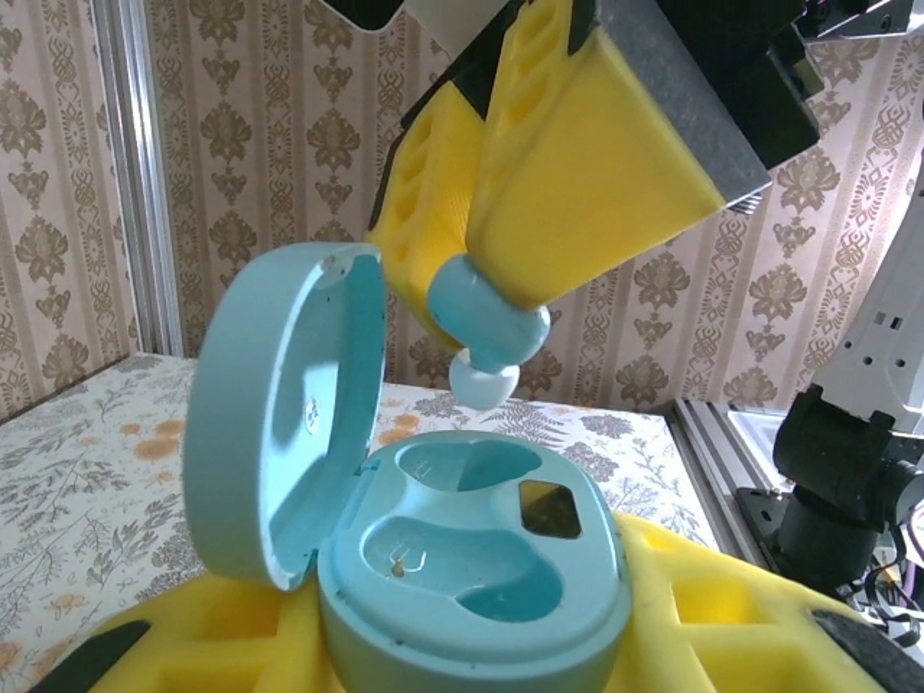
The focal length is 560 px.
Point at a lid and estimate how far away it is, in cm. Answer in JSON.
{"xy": [312, 407], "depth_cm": 8.3}
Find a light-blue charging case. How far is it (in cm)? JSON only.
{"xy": [467, 581], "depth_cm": 6.9}
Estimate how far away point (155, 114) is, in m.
0.71
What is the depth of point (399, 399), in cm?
69.2
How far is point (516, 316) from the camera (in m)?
0.09
